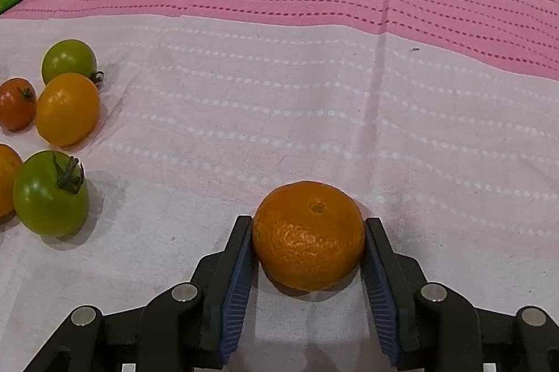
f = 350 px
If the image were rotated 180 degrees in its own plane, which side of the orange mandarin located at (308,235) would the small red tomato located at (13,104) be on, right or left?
Right

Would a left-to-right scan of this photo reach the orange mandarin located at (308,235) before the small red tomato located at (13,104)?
No

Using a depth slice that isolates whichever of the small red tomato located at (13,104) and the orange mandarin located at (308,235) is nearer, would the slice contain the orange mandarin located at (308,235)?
Yes

